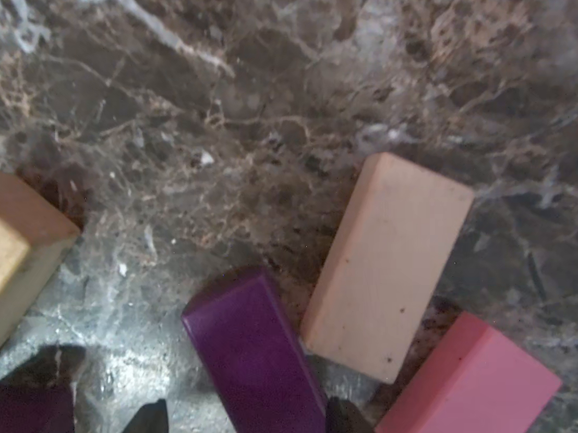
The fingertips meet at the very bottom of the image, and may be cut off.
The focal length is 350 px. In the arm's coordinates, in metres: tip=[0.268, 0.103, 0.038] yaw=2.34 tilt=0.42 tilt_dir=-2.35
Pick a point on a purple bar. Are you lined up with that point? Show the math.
Purple bar: pixel (255, 367)
Where the gripper would land: (244, 407)
Offset right in the image ≈ 0.003 m
Offset up in the image ≈ 0.011 m
Image right, in the arm's axes = (cos(yaw), sin(yaw)) = (cos(2.34), sin(2.34)) = (-0.696, 0.718)
Image up, in the arm's axes = (-sin(yaw), cos(yaw)) = (-0.718, -0.696)
Move = offset right · image right + offset up · image up = 0.003 · (-0.696, 0.718) + 0.011 · (-0.718, -0.696) = (-0.010, -0.006) m
Goal = tip + move = (0.268, 0.103) + (-0.010, -0.006) = (0.258, 0.097) m
Length of the move = √((-0.010)² + (-0.006)²) = 0.012 m
Lined up (within 0.02 m)? 0.012 < 0.02, so yes
